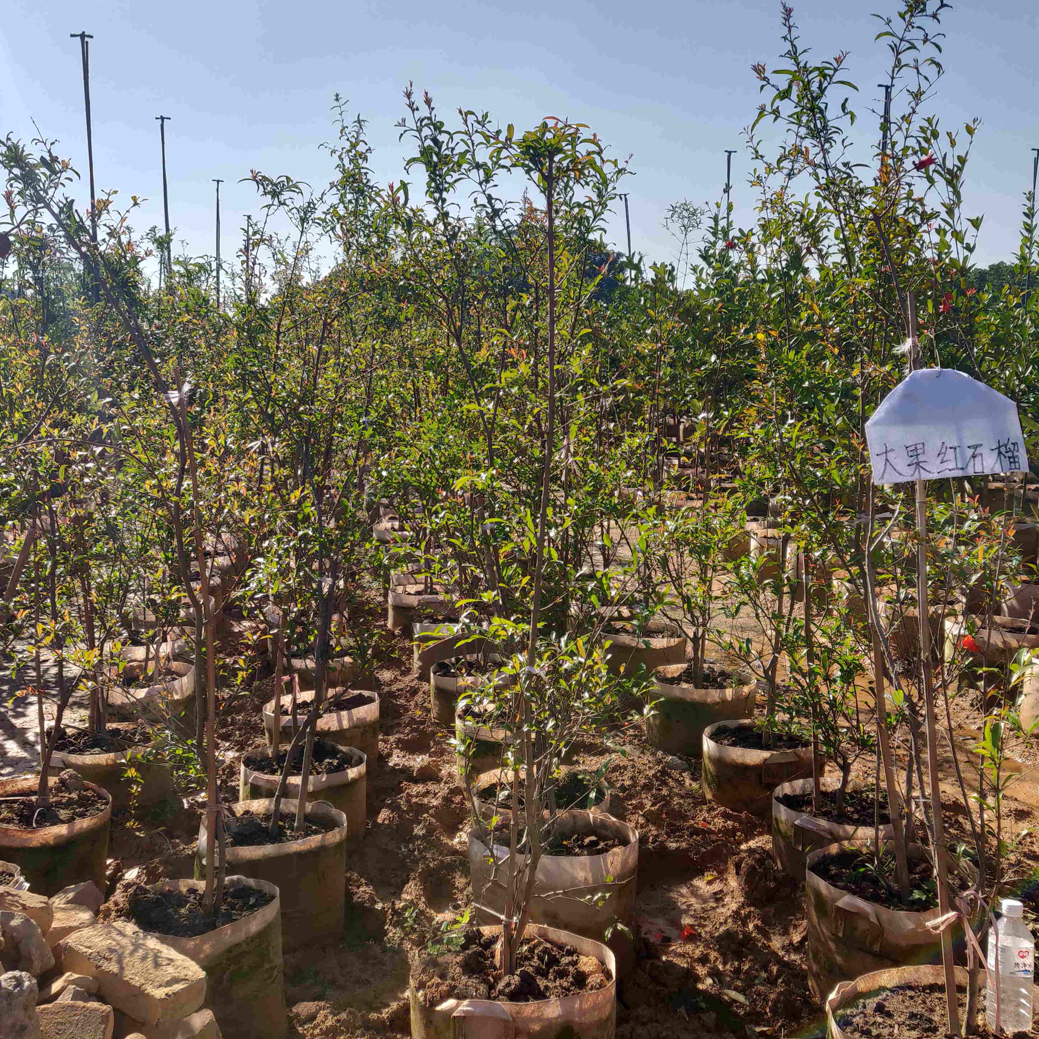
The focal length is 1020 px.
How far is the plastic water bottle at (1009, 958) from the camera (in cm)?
288.5
